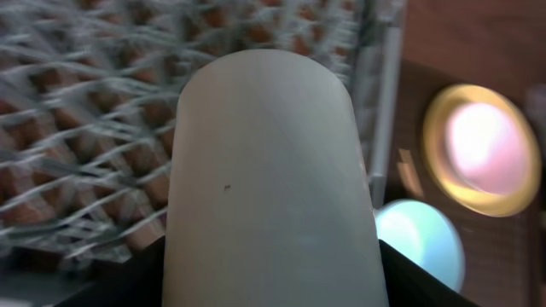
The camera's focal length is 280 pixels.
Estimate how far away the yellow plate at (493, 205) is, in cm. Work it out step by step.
Real span ≈ 18.0 cm
Edges: (482, 87), (482, 212)
Span in pixels = 212 - 87 = 125 px
Distance from the camera = focal length * real span / span in pixels = 280 * 18.0 / 125 = 40.3 cm
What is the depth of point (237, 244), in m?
0.064
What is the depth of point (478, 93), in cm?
39.8
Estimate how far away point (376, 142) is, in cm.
25.5
